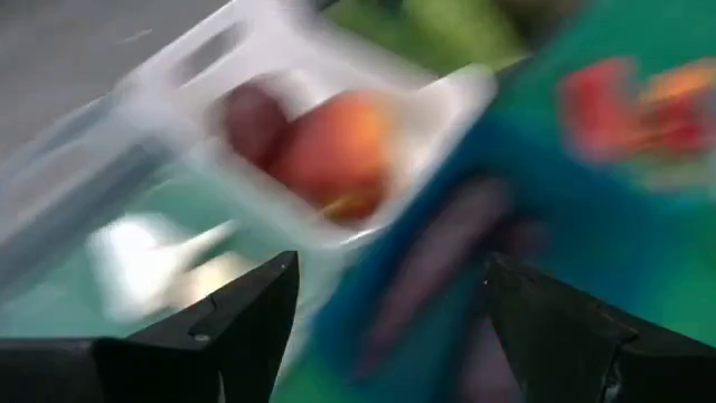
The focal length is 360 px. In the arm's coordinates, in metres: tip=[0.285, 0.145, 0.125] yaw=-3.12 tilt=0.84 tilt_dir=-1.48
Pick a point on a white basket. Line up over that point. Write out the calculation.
White basket: at (270, 37)
Where the gripper would land: (395, 330)
Error right in the image ≈ -0.089 m
Error up in the image ≈ 0.218 m
Image right, in the arm's axes = (cos(yaw), sin(yaw)) = (cos(-3.12), sin(-3.12)) = (-1.000, -0.022)
Image up, in the arm's axes = (-sin(yaw), cos(yaw)) = (0.022, -1.000)
Move = error right × image right + error up × image up = -0.089 × (-1.000, -0.022) + 0.218 × (0.022, -1.000) = (0.094, -0.216) m
Target = tip + move = (0.285, 0.145) + (0.094, -0.216) = (0.379, -0.071) m
Distance to move = √(0.094² + (-0.216)²) = 0.236 m
Lined up before the move (within 0.02 m)? 0.236 ≥ 0.02, so no
